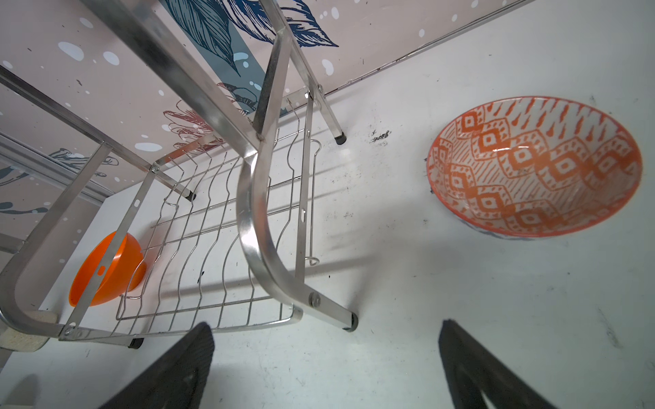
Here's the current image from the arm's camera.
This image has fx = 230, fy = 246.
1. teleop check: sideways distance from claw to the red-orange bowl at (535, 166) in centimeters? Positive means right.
18.0
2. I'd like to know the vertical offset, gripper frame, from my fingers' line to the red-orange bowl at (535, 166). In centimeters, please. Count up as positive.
2.4
